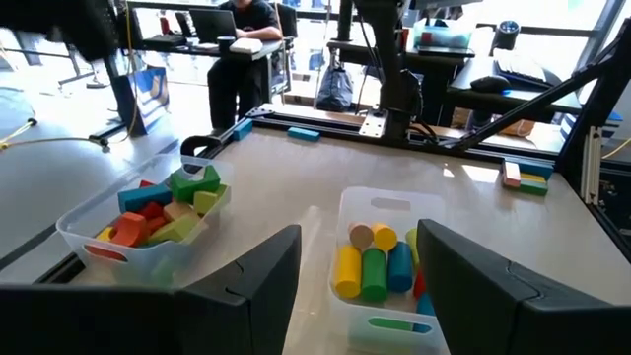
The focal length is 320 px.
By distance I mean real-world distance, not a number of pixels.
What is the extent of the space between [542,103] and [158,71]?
3074 mm

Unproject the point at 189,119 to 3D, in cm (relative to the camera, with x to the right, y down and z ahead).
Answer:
(-124.3, -59.3, 307.8)

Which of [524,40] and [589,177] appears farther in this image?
[524,40]

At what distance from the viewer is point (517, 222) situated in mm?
526

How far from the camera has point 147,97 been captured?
9.109ft

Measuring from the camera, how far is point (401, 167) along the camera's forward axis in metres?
0.667

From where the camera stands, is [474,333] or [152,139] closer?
[474,333]

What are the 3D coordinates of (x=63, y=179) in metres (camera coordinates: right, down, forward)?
(-1.749, -0.008, 2.168)

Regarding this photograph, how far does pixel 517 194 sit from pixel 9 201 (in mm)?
2640

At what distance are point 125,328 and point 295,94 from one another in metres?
3.303

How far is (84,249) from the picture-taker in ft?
1.175

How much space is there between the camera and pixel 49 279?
369 mm

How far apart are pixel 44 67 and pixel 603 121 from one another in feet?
15.795

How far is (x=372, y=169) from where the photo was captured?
653 millimetres

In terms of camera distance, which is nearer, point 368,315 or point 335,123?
point 368,315

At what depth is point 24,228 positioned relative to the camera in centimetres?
175.4

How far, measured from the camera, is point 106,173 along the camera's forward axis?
7.422 feet

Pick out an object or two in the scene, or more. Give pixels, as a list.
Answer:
- person (242, 20)
